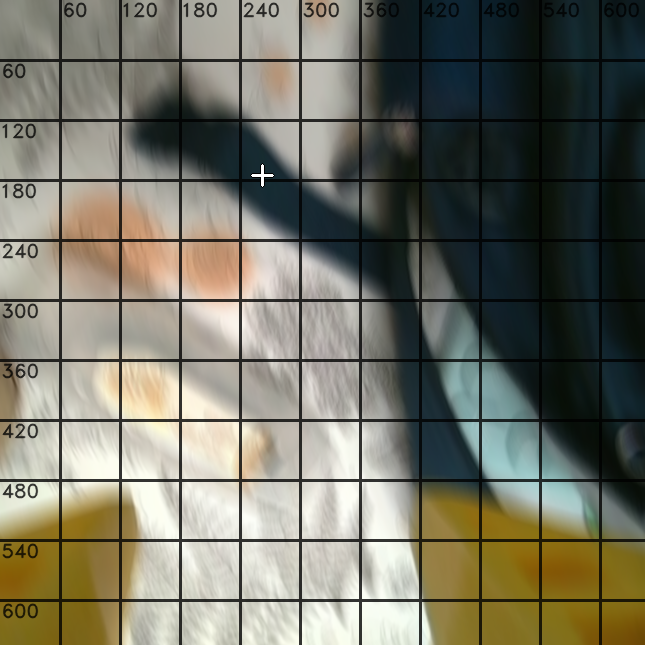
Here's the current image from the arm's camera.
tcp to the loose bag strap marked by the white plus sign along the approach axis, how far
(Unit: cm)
14.5
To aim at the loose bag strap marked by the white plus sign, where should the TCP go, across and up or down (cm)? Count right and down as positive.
-0.4, -3.4
